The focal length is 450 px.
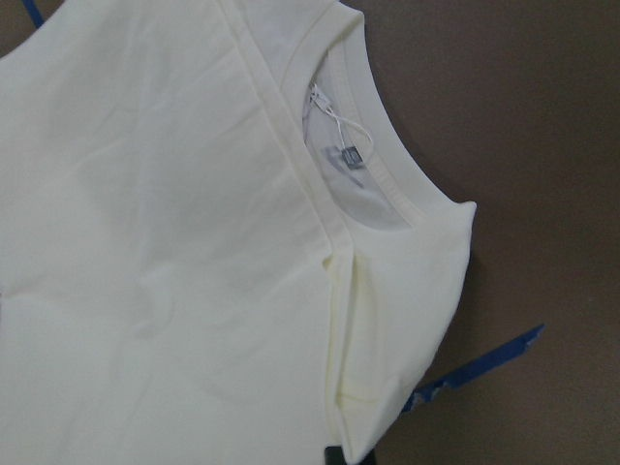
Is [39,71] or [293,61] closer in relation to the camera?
[293,61]

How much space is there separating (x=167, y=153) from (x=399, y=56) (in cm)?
18.3

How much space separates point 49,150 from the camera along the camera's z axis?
369 millimetres

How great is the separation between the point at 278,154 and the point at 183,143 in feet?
0.250

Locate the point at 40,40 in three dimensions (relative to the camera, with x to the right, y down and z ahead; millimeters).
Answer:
(-230, -162, 378)

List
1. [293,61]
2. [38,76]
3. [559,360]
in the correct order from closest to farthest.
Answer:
[559,360]
[293,61]
[38,76]

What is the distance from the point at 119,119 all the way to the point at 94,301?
0.145 metres

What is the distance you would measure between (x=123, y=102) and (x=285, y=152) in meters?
0.142

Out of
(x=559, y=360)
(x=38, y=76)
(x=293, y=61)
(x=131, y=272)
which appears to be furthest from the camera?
(x=38, y=76)

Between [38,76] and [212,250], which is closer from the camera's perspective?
[212,250]

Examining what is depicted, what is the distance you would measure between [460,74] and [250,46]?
0.149 metres

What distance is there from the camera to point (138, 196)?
0.346 metres

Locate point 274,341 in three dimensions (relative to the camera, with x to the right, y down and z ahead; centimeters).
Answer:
(-2.4, 7.4, 29.9)

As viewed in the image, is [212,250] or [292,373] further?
[212,250]

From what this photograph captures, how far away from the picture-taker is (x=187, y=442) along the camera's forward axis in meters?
0.305

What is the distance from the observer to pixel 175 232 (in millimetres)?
335

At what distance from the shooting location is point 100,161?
14.02 inches

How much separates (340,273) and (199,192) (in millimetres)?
123

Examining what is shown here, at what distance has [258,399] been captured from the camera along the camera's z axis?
29.3 cm

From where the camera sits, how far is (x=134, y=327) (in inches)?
13.44

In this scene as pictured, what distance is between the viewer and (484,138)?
0.285 m

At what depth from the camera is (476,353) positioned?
0.919 ft

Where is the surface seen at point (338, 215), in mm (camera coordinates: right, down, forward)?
(19, -11, 303)
